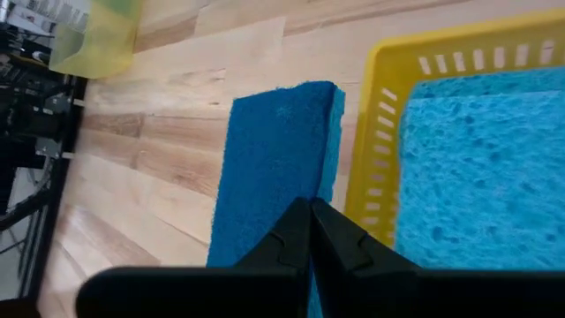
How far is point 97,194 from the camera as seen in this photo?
1.527ft

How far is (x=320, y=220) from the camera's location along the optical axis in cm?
8.4

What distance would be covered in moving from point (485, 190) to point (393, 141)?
4.9 centimetres

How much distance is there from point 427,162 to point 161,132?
1.082 ft

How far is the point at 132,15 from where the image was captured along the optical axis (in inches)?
18.02

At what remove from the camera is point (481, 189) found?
0.337ft

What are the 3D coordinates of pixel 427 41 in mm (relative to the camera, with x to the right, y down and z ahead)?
(62, -51, 122)

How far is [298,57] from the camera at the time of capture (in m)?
0.247

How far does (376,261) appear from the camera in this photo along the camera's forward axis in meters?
0.061

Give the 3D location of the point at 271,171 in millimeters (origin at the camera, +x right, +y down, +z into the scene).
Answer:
(-5, 4, 120)

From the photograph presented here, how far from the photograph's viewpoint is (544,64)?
11.4 cm

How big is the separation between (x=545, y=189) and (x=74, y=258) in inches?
24.10

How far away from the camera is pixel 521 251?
9.4 centimetres

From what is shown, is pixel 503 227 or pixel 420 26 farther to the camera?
pixel 420 26

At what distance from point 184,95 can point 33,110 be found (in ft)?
1.323

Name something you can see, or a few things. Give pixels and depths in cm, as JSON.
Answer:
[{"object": "light-blue sponge", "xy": [478, 168], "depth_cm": 10.4}]

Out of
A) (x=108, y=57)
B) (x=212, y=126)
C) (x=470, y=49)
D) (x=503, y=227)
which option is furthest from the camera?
(x=108, y=57)

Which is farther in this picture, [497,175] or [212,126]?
[212,126]
